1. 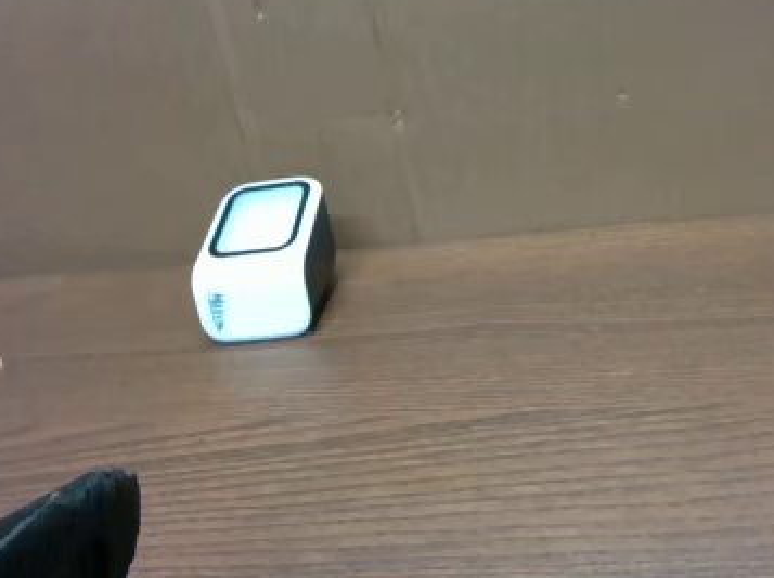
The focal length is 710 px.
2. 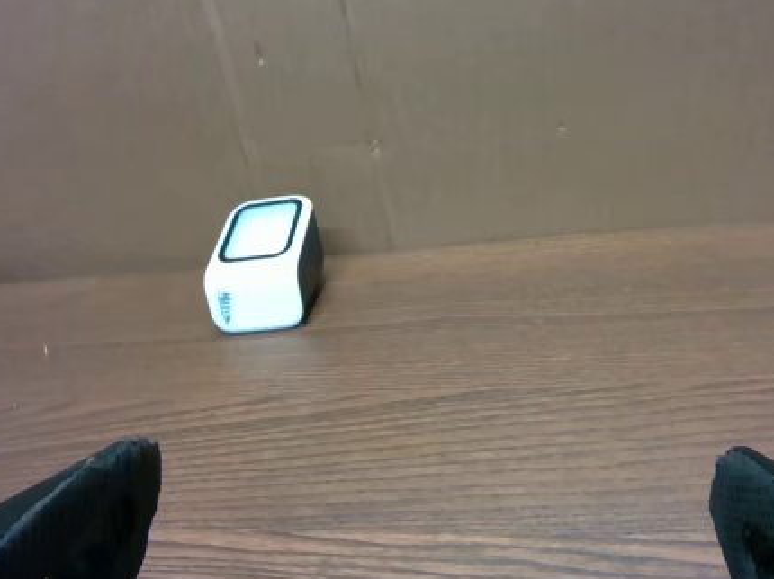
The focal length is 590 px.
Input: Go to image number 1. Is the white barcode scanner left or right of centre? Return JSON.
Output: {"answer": "left"}
